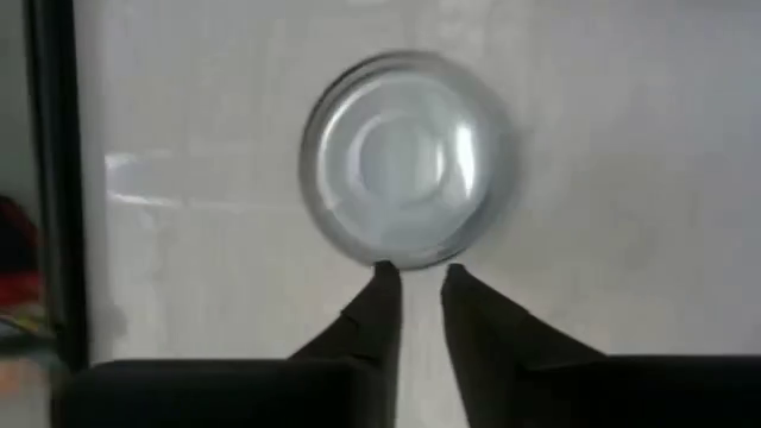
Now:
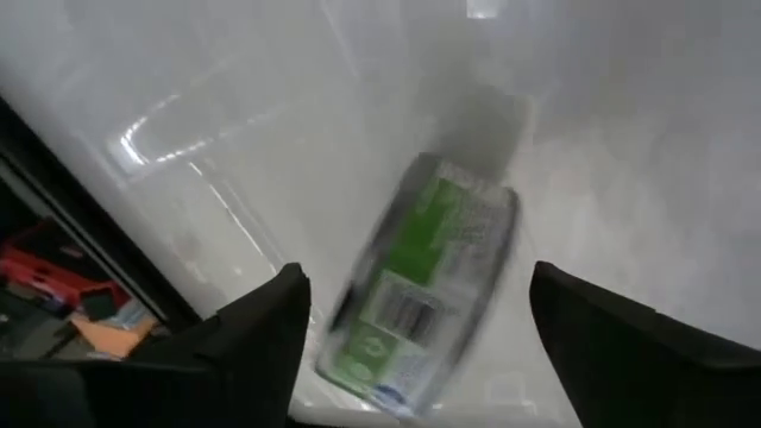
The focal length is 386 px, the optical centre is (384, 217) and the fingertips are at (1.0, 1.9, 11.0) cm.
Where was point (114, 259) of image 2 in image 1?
[60, 251]
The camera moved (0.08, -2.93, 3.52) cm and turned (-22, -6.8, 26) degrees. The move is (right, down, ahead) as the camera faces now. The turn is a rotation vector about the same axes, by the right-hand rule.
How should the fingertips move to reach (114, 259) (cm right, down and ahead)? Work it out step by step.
In image 1: (60, 251)
Lens distortion: small
Without the rotation = (60, 251) rotated by (22, 6.8, -26) degrees = (148, 226)
Shift in x = 148 - 114 = 34 px
Pixels from centre = 148 - 384 = -236 px
Depth = (focal length · move right - pixels from centre · move ahead) / shift = (386 · 0.08 - (-236) · 3.52) / 34 = (30.88 - (-830.72)) / 34 = 861.6 / 34 = 25.3 cm
Right of the camera = (x - centre x) · depth / focal length = (114 - 384) · 25.3 / 386 = -17.7 cm
Down from the camera = (y - centre y) · depth / focal length = (259 - 217) · 25.3 / 386 = 2.8 cm
Offset = (right, down, depth) - fingertips = (-17.7, 2.8, 25.3) - (1.0, 1.9, 11.0) = (-18.7, 0.9, 14.3) cm
Between the fingers? no
